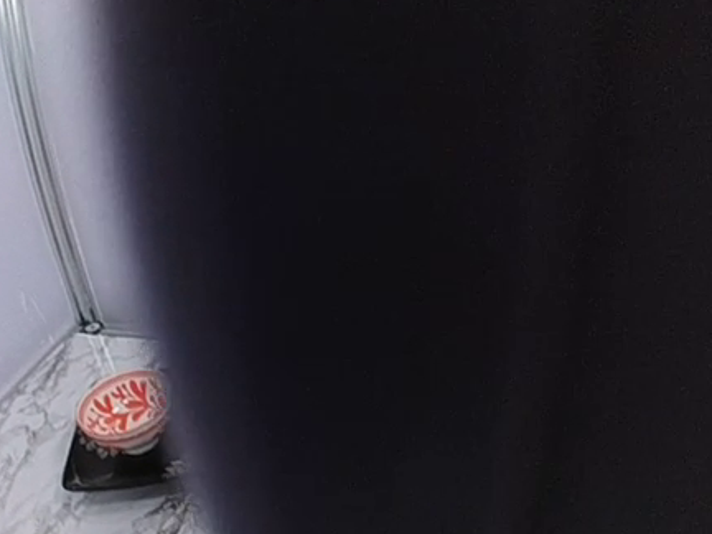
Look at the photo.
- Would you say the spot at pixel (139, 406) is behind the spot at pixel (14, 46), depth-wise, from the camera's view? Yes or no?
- no
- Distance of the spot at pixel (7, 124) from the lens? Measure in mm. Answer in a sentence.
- I'd estimate 719 millimeters.
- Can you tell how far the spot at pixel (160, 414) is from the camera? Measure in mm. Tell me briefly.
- Around 547 millimeters.
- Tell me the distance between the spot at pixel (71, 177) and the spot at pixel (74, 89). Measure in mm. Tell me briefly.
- About 142 millimeters.
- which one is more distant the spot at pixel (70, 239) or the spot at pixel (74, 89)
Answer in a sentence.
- That would be the spot at pixel (70, 239).
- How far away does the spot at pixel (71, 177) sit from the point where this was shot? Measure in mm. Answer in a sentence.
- The spot at pixel (71, 177) sits about 800 millimeters away.
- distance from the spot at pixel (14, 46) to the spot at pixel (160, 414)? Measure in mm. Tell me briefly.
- Close to 605 millimeters.
